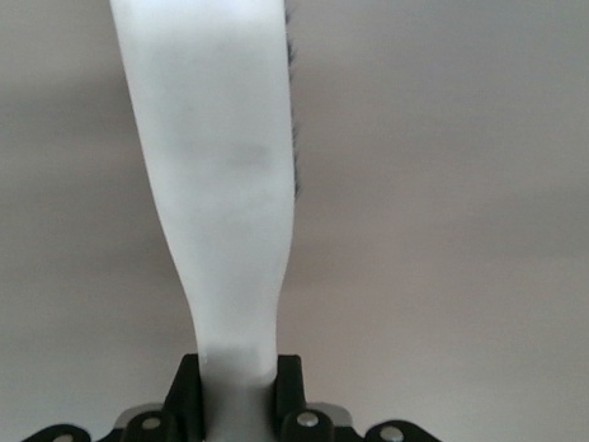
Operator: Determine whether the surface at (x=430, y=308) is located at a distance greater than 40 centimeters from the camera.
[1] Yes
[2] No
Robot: 2
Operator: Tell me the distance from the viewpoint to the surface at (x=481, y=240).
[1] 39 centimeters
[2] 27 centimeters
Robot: 2
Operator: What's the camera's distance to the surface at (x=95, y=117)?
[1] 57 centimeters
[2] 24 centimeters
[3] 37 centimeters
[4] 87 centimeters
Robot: 2
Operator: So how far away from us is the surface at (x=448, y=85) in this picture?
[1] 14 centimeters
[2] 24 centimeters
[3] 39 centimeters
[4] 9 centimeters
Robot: 2
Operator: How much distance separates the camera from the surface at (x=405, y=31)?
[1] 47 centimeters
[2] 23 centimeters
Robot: 2
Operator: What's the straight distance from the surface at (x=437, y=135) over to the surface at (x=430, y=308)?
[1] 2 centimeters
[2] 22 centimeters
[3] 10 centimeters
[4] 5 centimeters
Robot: 3
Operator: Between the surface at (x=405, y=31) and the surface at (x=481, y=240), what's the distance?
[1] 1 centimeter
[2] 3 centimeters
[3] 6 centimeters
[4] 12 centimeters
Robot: 4
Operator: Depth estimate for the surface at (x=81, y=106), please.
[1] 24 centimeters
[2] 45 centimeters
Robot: 1
